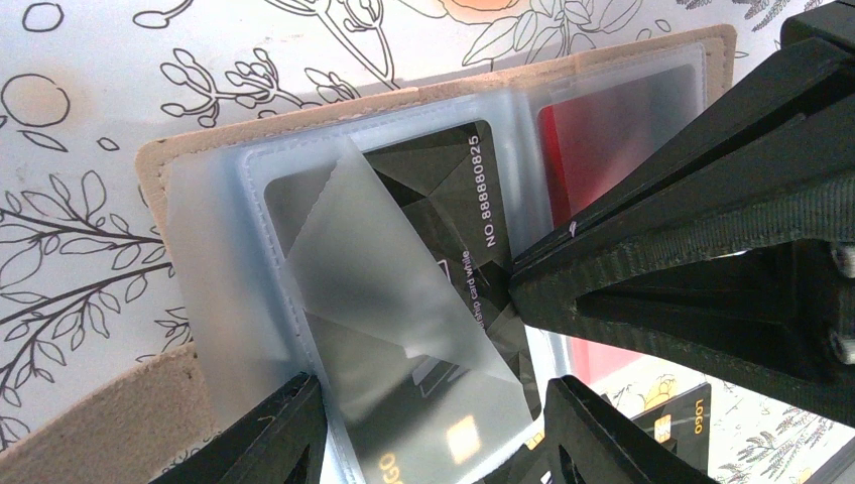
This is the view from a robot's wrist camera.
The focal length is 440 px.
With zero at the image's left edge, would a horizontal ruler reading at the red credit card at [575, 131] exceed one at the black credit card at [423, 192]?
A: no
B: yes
B: yes
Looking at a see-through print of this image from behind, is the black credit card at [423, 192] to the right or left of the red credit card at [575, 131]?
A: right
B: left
A: right
